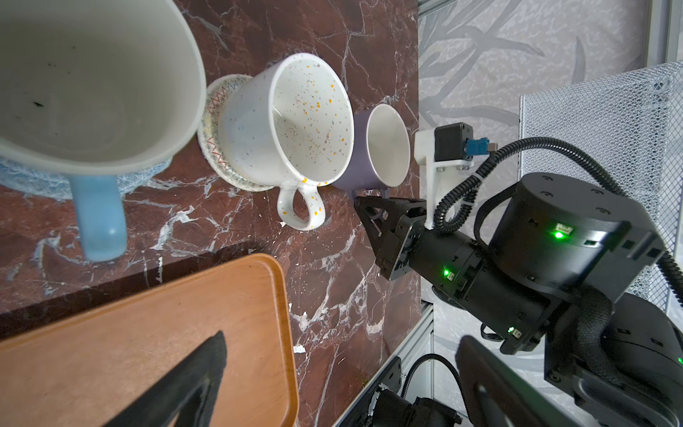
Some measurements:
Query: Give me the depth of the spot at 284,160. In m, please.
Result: 0.164 meters
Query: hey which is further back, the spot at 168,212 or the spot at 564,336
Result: the spot at 168,212
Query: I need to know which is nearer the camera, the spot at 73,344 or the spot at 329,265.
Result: the spot at 73,344
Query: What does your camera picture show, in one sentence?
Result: It shows a black robot arm reaching toward a row of three mugs on a marble-patterned surface, next to an orange-brown tray.
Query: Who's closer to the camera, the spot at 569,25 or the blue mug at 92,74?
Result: the blue mug at 92,74
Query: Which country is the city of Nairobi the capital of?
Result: Kenya
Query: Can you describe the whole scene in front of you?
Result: Three mugs stand in a row on a reddish-brown marble-patterned surface: a light blue one, a white one with colored speckles inside, and a purple one. An orange-brown tray lies beside them. A black robot arm with green lights reaches in toward the purple mug, with a pale patterned wall and white mesh behind it.
